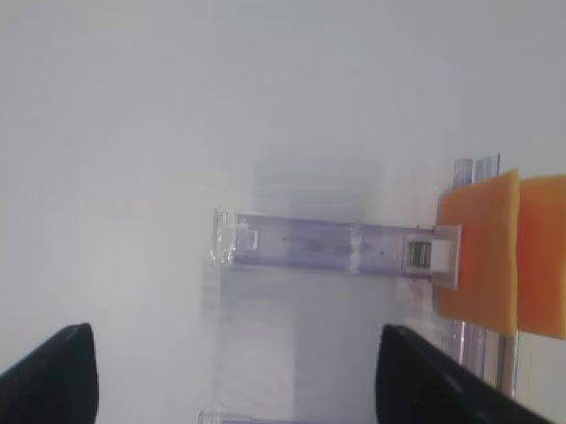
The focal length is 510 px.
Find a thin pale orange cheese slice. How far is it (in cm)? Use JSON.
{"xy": [486, 207], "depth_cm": 28.3}
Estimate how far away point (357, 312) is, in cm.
35.2
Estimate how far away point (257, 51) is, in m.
0.35
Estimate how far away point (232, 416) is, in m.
0.35
